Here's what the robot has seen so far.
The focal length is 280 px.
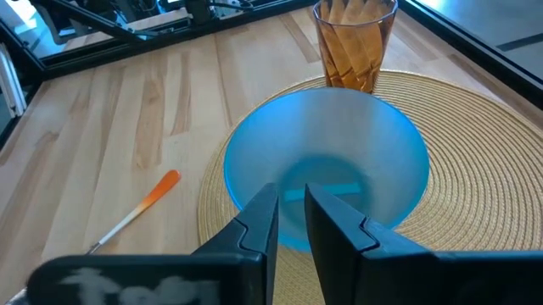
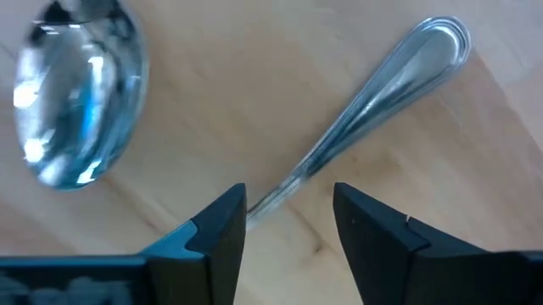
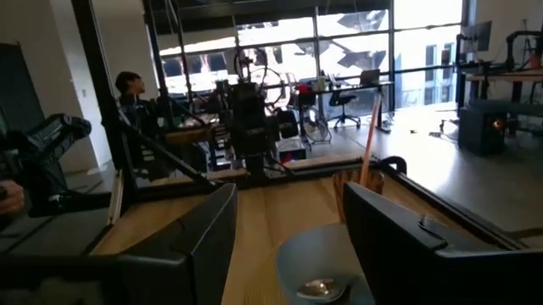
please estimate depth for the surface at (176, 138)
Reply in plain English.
The z-distance from the camera to the surface at (176, 138) is 1766 millimeters.

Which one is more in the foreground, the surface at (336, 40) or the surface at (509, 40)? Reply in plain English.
The surface at (336, 40) and the surface at (509, 40) differ in depth, and the closer of them is the surface at (509, 40).

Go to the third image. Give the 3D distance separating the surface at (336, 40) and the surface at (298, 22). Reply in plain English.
The actual distance between the surface at (336, 40) and the surface at (298, 22) is close to 684 millimeters.

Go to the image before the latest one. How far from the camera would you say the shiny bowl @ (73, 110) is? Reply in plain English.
Along the camera's viewing axis, the shiny bowl @ (73, 110) is 98 millimeters out.

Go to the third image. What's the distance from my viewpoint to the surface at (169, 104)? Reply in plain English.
In camera coordinates, the surface at (169, 104) has a depth of 2225 millimeters.

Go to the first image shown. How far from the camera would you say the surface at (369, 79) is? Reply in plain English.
Seen from the camera, the surface at (369, 79) lies at a depth of 334 millimeters.

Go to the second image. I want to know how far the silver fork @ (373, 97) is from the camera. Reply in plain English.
The distance between the lens and the silver fork @ (373, 97) is 106 millimeters.

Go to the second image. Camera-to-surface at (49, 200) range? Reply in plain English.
From where the picture was taken, the surface at (49, 200) is about 127 millimeters away.

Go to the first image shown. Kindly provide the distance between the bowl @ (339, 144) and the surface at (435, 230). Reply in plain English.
Going straight from the bowl @ (339, 144) to the surface at (435, 230) covers 125 millimeters.

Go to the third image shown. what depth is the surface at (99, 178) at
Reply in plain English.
From where the picture was taken, the surface at (99, 178) is about 3542 millimeters away.

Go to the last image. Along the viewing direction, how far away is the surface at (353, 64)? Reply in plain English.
The scene depth at the surface at (353, 64) is 4520 millimeters.

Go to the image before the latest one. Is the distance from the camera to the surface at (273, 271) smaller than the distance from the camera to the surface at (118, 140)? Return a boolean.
false

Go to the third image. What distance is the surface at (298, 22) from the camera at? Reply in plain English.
The surface at (298, 22) sits 4502 millimeters from the camera.

